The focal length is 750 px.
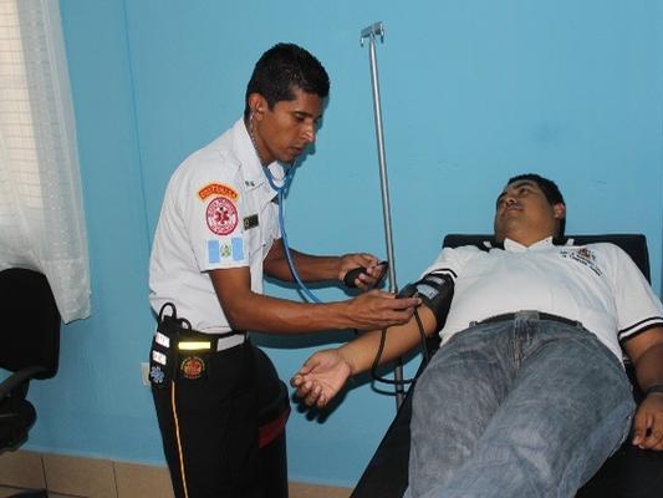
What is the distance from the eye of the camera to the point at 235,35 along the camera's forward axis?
228 cm

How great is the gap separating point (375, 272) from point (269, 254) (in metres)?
0.33

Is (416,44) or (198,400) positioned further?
(416,44)

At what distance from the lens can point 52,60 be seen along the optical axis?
2.36 meters

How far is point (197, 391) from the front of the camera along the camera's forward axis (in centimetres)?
179

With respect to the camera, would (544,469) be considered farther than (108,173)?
No

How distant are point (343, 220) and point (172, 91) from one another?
684mm

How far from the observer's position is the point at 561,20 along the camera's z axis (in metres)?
1.97

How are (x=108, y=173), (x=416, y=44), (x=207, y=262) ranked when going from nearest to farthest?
(x=207, y=262), (x=416, y=44), (x=108, y=173)

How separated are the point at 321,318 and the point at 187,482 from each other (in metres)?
0.57

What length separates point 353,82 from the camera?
220 cm

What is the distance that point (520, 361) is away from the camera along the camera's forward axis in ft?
5.59

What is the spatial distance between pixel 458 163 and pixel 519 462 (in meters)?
1.06

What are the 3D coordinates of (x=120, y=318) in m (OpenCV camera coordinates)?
(-0.73, 0.24, 2.61)

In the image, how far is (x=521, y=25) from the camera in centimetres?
201

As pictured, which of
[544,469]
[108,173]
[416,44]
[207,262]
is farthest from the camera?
[108,173]

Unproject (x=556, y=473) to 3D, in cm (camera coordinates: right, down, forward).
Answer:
(39, 39, 129)

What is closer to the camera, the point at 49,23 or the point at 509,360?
the point at 509,360

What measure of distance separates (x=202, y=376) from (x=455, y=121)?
39.0 inches

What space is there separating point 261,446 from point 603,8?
147 centimetres

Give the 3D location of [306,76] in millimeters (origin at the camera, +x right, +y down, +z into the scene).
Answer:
(-56, -387, 1693)

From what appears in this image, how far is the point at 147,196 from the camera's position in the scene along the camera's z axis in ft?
8.21

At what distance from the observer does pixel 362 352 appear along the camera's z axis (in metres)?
1.81
